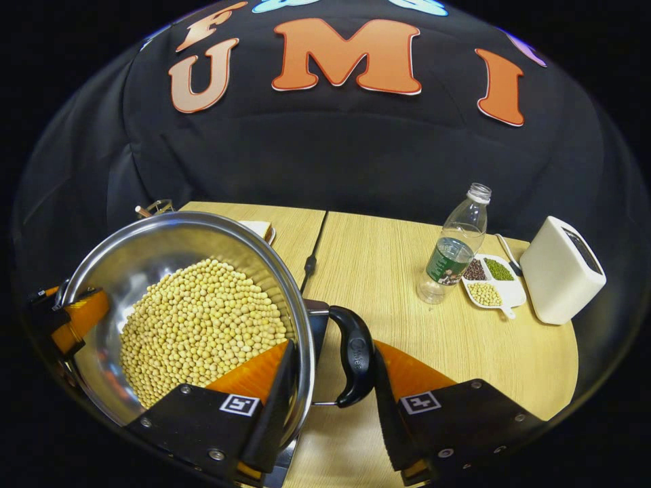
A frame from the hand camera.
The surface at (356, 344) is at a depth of 11 cm.
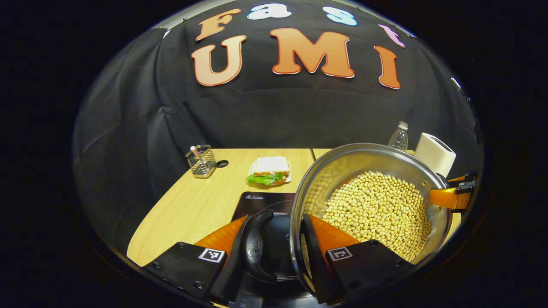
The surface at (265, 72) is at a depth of 45 cm.
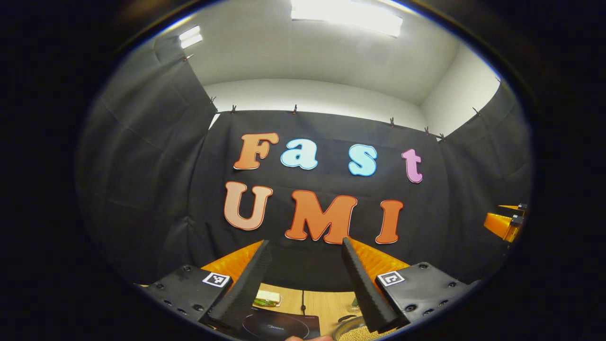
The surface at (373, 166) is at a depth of 79 cm.
